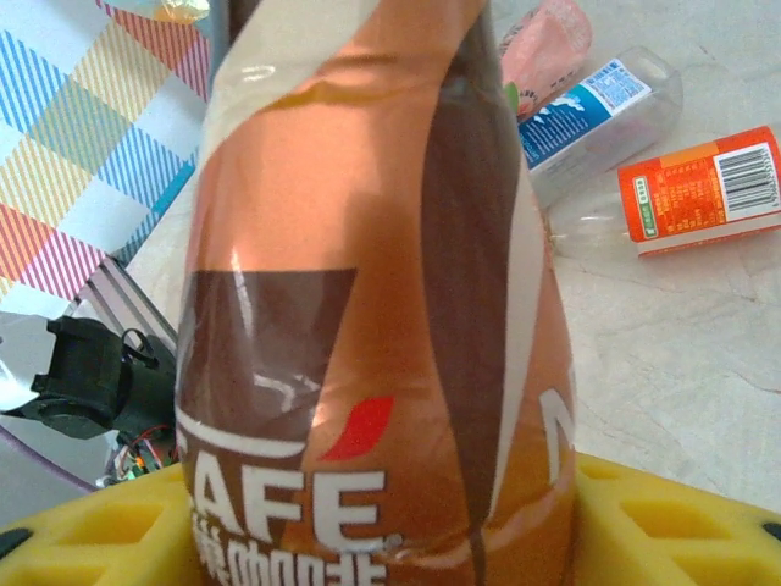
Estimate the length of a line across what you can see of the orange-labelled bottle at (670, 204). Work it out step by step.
True size: about 5.6 cm
Opposite edges: (660, 157), (680, 250)
Size in the image = sqrt((680 - 660)^2 + (250 - 157)^2) = 95 px
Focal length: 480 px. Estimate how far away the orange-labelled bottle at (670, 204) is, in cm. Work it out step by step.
Distance = focal length * true size / size in the image = 480 * 5.6 / 95 = 28.3 cm
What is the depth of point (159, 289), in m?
0.589
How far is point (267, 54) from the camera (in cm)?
6.1
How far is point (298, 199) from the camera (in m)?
0.059
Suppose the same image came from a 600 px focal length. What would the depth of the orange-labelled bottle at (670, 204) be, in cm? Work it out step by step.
Distance = focal length * true size / size in the image = 600 * 5.6 / 95 = 35.4 cm
